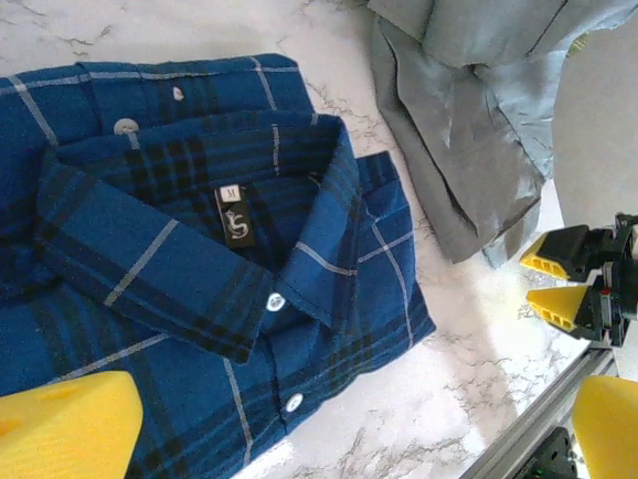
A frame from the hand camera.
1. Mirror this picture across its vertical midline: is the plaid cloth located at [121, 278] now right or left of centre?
right
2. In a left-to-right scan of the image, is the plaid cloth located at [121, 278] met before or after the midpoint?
before
